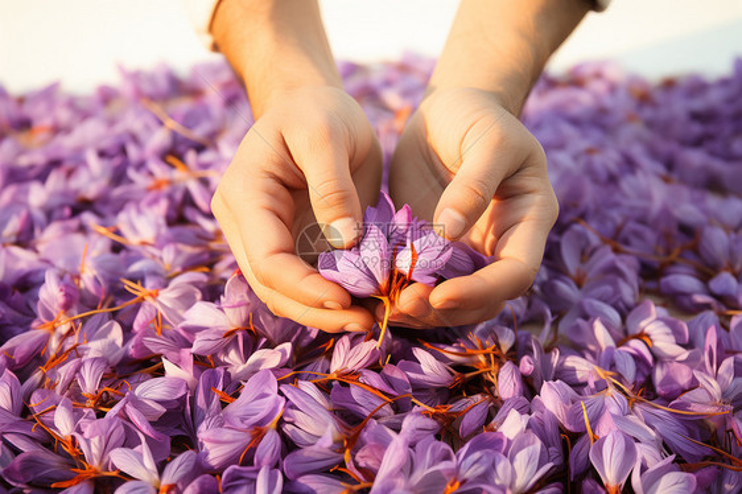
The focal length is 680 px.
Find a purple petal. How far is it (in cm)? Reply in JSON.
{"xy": [614, 458], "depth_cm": 32.1}
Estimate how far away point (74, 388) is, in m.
0.37
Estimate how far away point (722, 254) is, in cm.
48.0
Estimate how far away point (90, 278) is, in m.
0.43
